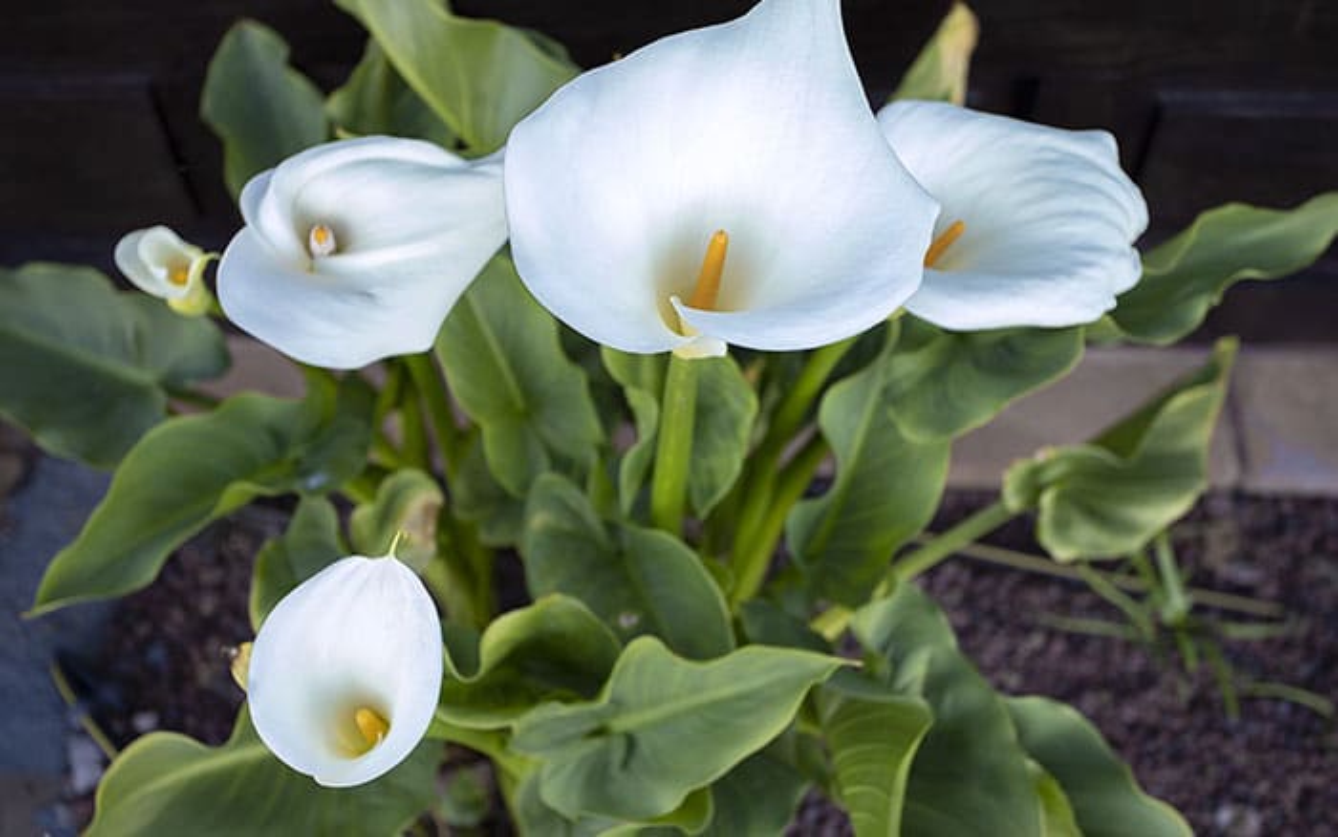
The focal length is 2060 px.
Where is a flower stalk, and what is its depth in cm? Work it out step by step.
Location: (673, 444)
Endpoints: (666, 530), (683, 358)
Size in the image = √((683 - 666)² + (530 - 358)²) = 173 px
Actual size ≈ 9.5 cm
Depth = focal length · actual size / size in the image = 2060 · 9.5 / 173 = 113.1 cm
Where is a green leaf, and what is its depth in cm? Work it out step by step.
Location: (209, 484)
Endpoints: (37, 591), (369, 392)
Size in the image = √((369 - 37)² + (591 - 392)²) = 387 px
Actual size ≈ 22.8 cm
Depth = focal length · actual size / size in the image = 2060 · 22.8 / 387 = 121.4 cm
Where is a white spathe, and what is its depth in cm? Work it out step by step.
Location: (360, 247)
Endpoints: (222, 304), (497, 190)
Size in the image = √((497 - 222)² + (304 - 190)²) = 298 px
Actual size ≈ 14.2 cm
Depth = focal length · actual size / size in the image = 2060 · 14.2 / 298 = 98.2 cm
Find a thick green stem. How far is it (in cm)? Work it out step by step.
Location: (776, 444)
Endpoints: (734, 558), (834, 343)
Size in the image = √((834 - 734)² + (558 - 343)²) = 237 px
Actual size ≈ 15.3 cm
Depth = focal length · actual size / size in the image = 2060 · 15.3 / 237 = 133.0 cm
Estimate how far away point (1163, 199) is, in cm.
161.6
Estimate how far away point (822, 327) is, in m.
0.882
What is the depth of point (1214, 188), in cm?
160.0
